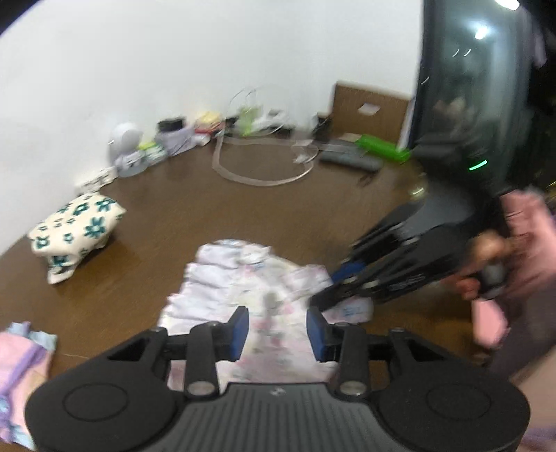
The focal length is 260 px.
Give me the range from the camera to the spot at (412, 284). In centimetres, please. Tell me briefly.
The depth of the spot at (412, 284) is 17.0 cm.
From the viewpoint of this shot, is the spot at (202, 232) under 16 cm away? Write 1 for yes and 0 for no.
0
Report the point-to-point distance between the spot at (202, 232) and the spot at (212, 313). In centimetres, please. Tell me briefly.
Straight-line distance, the spot at (202, 232) to the spot at (212, 313): 15.6 cm.
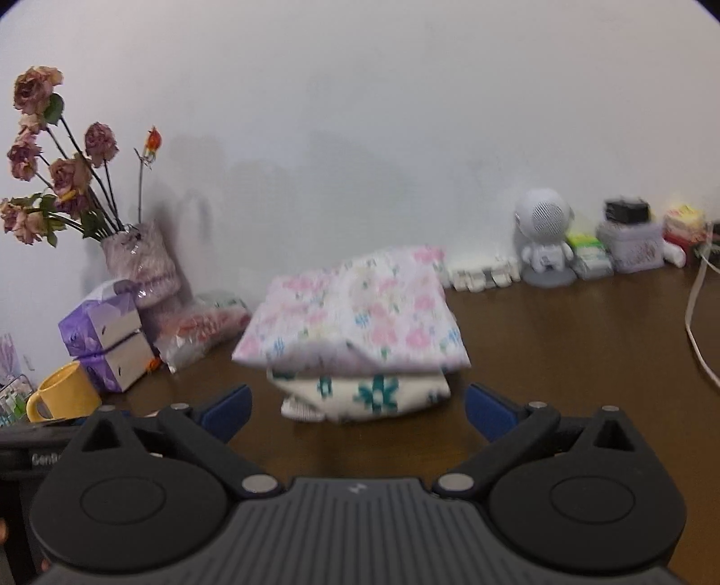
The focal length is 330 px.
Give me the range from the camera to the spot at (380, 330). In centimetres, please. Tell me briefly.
The depth of the spot at (380, 330) is 22.4 cm.
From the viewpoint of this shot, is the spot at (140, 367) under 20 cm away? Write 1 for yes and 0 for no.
0
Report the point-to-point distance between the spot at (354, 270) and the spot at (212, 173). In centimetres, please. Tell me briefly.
Straight-line distance, the spot at (354, 270) to the spot at (212, 173): 40.7 cm.
